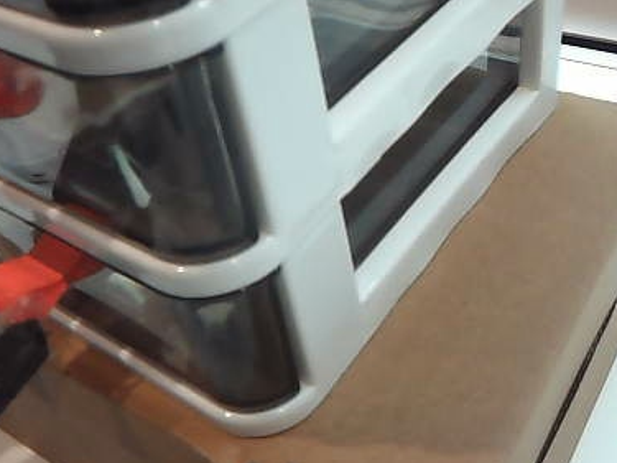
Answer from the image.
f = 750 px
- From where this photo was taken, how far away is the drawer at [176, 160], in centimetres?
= 12.7
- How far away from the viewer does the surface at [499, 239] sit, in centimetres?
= 20.8
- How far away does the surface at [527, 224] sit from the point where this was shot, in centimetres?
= 21.0
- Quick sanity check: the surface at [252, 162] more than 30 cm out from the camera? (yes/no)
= no
